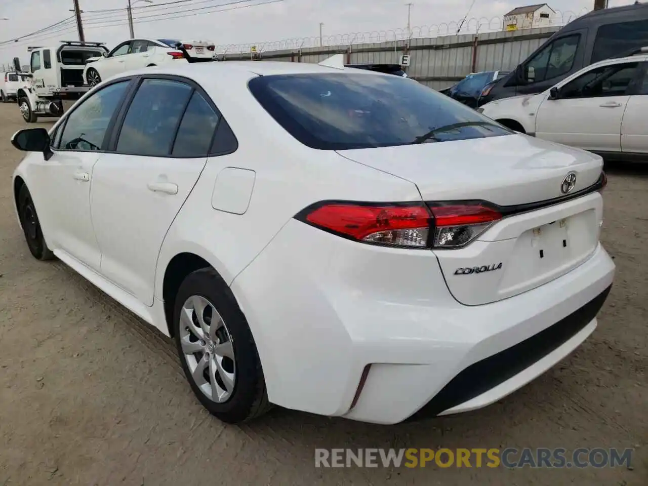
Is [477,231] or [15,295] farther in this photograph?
[15,295]

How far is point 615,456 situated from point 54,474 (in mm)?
2326

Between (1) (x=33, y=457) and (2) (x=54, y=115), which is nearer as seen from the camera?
(1) (x=33, y=457)

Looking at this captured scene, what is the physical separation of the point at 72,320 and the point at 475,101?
37.2 ft

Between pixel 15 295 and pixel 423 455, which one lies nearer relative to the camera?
pixel 423 455

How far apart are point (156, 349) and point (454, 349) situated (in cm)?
199

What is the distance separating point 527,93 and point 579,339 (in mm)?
8023

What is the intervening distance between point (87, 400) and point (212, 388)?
0.73 m

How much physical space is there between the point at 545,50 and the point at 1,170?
32.1 feet

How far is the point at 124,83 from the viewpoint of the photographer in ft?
10.3

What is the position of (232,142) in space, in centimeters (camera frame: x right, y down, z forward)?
(-40, -43, 223)

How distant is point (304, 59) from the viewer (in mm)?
23438

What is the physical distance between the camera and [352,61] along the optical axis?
2161 cm

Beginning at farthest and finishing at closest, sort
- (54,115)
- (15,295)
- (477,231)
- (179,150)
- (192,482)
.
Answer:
(54,115) → (15,295) → (179,150) → (192,482) → (477,231)

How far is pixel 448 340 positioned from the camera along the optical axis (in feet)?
5.62

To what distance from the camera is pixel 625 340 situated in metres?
3.02

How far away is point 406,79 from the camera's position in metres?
3.12

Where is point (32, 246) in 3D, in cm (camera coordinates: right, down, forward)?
(-253, 3, 449)

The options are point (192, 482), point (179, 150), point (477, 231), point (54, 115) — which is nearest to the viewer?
point (477, 231)

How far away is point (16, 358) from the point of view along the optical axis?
298 cm

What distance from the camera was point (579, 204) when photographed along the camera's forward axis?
2137mm

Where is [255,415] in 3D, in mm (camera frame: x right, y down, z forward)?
(-295, 746, 2240)

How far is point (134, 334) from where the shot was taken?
10.6ft
